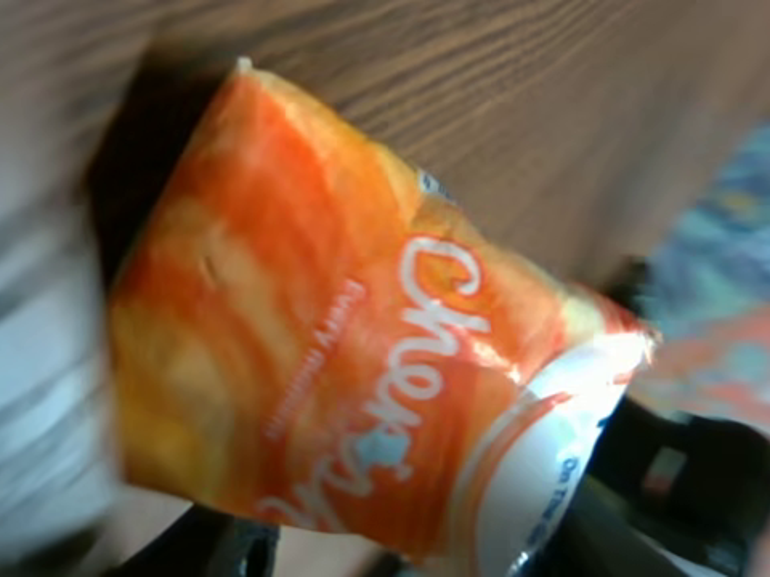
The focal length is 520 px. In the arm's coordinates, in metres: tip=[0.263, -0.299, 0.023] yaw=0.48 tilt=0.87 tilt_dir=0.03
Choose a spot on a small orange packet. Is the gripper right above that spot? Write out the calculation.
Small orange packet: at (372, 379)
Going straight down, the gripper lands at: (264, 364)
Offset right in the image ~ -0.005 m, ignoring height (the point only appears right of the landing spot because of the viewpoint)
Offset up in the image ~ 0.040 m, ignoring height (the point only appears below the landing spot because of the viewpoint)
Image right, in the arm's axes = (cos(yaw), sin(yaw)) = (cos(0.48), sin(0.48)) = (0.887, 0.462)
Image up, in the arm's axes = (-sin(yaw), cos(yaw)) = (-0.462, 0.887)
Move = offset right * image right + offset up * image up = -0.005 * (0.887, 0.462) + 0.040 * (-0.462, 0.887) = (-0.023, 0.033) m
Target = tip + move = (0.263, -0.299) + (-0.023, 0.033) = (0.240, -0.266) m
Distance to move = sqrt((-0.023)**2 + 0.033**2) = 0.040 m
Lined up (within 0.02 m)? 0.040 >= 0.02, so no
